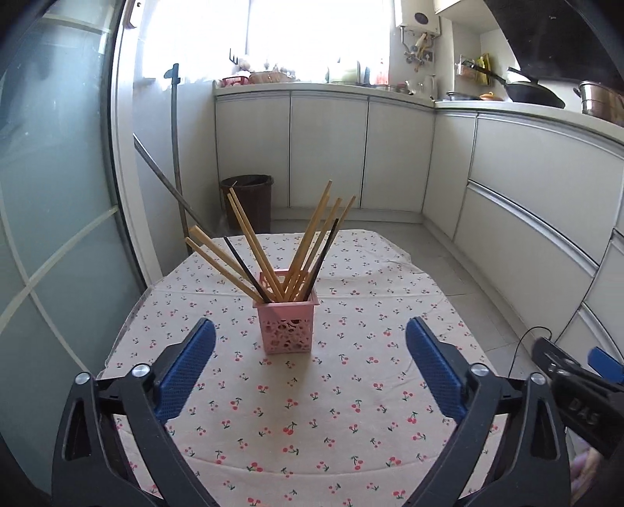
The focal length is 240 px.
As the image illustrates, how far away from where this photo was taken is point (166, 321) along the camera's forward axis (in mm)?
355

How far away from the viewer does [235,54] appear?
3.666 ft

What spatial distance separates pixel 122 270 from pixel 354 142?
1.158m

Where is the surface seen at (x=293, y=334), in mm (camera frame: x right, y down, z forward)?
(-24, 104, 305)

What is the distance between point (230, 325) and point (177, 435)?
0.201m

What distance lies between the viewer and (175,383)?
0.066 m

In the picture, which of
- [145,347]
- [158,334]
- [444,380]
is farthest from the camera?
[158,334]

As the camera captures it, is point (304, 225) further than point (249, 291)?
Yes

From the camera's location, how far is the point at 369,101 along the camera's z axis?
1.030 m

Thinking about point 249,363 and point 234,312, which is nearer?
point 249,363

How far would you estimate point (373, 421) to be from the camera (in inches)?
9.08

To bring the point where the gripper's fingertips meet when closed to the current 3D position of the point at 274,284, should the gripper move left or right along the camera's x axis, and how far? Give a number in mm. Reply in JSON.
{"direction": "left", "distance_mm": 48}

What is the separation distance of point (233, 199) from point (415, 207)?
1.299 m

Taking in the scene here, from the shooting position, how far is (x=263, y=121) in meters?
1.071

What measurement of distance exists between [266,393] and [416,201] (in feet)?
4.452

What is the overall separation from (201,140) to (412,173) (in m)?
1.123

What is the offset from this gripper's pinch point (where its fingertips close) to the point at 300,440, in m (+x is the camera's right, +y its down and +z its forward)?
(-0.012, 0.174, 0.080)

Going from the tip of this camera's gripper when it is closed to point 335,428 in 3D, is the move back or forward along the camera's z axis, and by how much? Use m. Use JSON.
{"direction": "forward", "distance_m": 0.095}

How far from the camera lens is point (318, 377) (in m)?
0.290

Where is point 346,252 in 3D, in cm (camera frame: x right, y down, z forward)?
(8.1, -0.5, 56.3)

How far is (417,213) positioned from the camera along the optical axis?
1.367 m

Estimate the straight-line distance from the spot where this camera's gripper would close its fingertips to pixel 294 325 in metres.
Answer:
0.176

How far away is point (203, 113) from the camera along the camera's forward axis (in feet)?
2.965

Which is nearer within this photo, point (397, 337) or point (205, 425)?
point (205, 425)

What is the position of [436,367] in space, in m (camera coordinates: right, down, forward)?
(0.046, 0.042, 0.074)

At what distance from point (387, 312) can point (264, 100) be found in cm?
113.3

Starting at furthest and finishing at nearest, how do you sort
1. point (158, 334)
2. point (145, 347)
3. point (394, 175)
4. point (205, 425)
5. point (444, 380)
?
point (394, 175) > point (158, 334) > point (145, 347) > point (205, 425) > point (444, 380)
